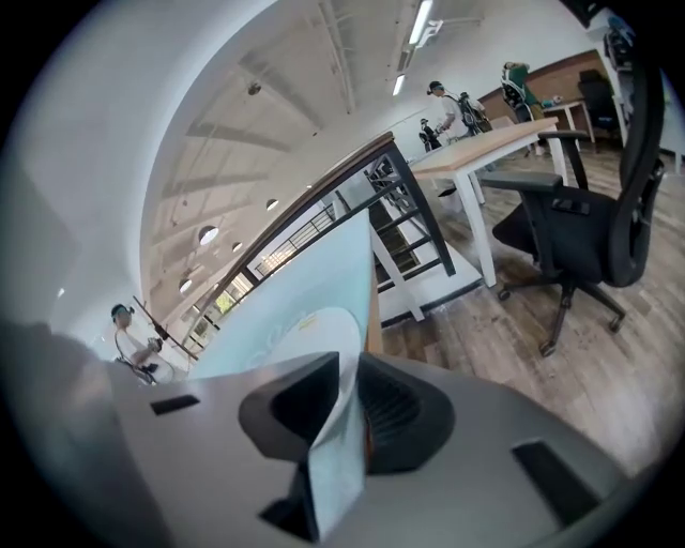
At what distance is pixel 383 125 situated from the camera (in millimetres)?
4428

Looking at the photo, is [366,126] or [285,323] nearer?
[285,323]

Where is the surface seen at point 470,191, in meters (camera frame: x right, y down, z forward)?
(0.525, -0.357, 0.560)

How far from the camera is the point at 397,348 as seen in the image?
914 millimetres

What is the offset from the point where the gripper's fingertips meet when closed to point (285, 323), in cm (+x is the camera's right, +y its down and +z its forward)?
(-8.8, 2.2, 11.8)

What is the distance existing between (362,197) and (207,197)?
17.789 ft

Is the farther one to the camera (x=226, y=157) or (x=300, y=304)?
(x=226, y=157)

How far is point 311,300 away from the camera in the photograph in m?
0.233

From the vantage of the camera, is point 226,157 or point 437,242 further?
point 226,157

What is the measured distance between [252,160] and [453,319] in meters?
6.128

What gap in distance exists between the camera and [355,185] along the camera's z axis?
5.924 m

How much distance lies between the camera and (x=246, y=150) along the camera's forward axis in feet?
11.091

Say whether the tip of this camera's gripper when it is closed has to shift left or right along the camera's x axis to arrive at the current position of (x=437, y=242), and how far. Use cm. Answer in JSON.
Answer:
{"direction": "right", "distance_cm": 51.1}

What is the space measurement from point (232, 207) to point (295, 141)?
11.325 feet

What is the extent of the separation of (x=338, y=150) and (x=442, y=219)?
5.065m

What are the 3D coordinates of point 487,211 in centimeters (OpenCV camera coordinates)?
(143.5, -64.3, 131.4)

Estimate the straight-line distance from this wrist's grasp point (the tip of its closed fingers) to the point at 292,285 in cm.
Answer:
33.0

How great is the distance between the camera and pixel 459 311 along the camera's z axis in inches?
32.28

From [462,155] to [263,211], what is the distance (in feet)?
23.360

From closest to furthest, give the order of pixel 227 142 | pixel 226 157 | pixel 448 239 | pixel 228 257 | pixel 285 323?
pixel 285 323, pixel 448 239, pixel 227 142, pixel 226 157, pixel 228 257

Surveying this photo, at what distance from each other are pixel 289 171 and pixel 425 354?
6.738 metres

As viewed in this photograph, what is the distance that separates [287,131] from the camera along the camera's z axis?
150.06 inches

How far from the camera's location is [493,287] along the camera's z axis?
77.0 centimetres

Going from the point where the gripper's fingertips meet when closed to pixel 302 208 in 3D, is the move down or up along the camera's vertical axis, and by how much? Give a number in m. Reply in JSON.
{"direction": "up", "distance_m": 0.420}

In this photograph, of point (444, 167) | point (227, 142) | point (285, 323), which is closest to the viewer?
point (285, 323)

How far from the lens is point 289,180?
543.6cm

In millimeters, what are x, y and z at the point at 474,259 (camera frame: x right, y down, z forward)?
(966, -104, 1061)
